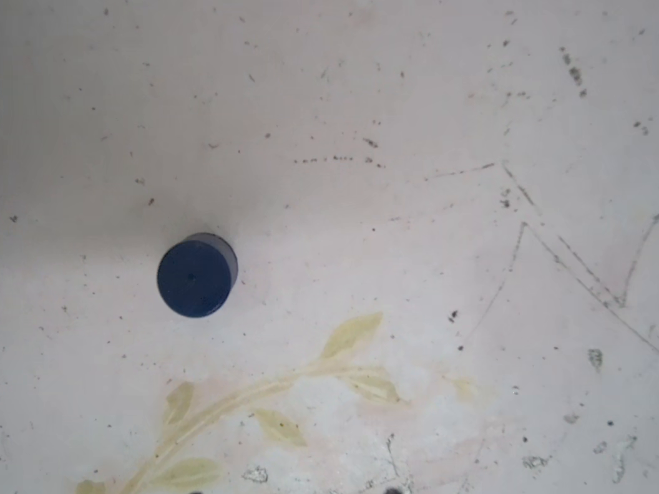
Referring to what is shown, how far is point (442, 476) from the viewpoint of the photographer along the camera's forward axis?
0.18 metres

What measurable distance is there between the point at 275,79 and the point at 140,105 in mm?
50

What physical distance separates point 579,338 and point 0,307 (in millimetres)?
235

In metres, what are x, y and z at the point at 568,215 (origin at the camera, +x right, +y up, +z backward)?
(0.095, 0.011, -0.179)

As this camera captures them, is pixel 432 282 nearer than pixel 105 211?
No

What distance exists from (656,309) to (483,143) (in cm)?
10.2

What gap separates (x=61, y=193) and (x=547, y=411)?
0.22m

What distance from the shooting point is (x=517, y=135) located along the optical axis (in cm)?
17.2

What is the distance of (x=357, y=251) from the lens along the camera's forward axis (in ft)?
0.55

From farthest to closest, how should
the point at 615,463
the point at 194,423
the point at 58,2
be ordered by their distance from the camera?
1. the point at 615,463
2. the point at 194,423
3. the point at 58,2

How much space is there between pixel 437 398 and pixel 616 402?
0.08 m

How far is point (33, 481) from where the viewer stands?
15.9 cm

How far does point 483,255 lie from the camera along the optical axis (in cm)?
17.5

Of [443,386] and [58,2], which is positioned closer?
[58,2]

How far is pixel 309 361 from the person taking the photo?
170mm

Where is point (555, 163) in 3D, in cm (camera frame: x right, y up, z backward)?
(8.7, 3.0, -17.5)

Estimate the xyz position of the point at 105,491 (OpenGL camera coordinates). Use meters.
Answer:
(-0.095, -0.097, -0.163)

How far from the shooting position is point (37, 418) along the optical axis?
0.513ft

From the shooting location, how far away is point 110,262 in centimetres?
15.4

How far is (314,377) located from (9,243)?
0.13 meters

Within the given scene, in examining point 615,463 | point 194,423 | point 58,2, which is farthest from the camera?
point 615,463

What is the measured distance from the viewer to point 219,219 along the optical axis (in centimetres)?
15.9

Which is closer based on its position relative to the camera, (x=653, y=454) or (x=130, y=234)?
(x=130, y=234)
